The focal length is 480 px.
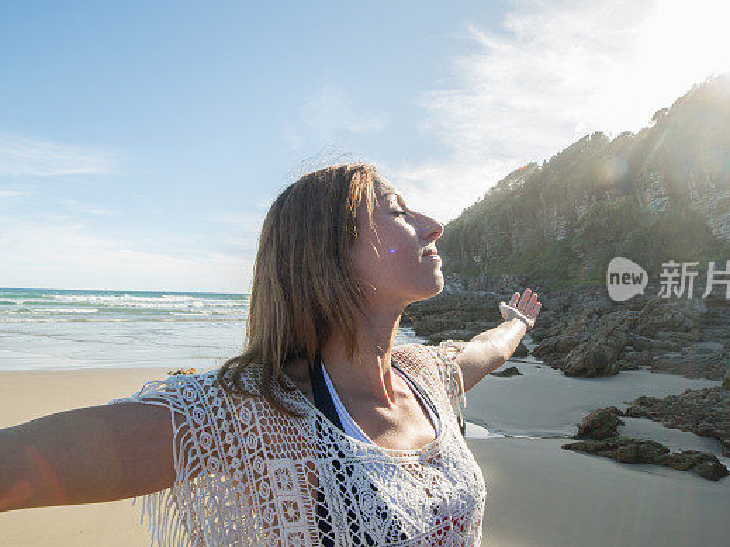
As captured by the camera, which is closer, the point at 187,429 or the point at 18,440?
the point at 18,440

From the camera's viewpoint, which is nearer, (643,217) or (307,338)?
(307,338)

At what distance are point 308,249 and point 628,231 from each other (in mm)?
24311

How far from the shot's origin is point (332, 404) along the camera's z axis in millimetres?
1315

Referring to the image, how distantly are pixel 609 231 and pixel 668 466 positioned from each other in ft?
71.0

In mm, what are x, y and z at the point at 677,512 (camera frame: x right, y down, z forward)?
(2162, 1660, 3344)

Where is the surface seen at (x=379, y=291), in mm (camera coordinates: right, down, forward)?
(44, 60, 1552)

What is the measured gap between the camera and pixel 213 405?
1169mm

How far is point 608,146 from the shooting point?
2742 centimetres

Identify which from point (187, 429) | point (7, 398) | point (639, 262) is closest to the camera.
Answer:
point (187, 429)

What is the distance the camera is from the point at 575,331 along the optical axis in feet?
36.2

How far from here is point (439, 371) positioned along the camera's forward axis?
6.57 ft

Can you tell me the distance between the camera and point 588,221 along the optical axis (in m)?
24.5

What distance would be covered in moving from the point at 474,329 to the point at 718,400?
8.98 metres

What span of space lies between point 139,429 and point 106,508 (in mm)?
3089

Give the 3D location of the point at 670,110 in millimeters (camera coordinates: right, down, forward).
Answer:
(14415, -7707, 23047)

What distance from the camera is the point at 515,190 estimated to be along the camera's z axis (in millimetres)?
34169

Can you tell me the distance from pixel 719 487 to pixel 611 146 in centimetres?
2729

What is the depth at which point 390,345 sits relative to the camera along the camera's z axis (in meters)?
1.68

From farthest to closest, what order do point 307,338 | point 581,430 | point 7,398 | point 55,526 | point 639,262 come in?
point 639,262 > point 7,398 > point 581,430 > point 55,526 > point 307,338

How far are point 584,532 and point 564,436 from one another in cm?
212

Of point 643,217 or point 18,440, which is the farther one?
point 643,217

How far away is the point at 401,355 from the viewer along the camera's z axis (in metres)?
2.06
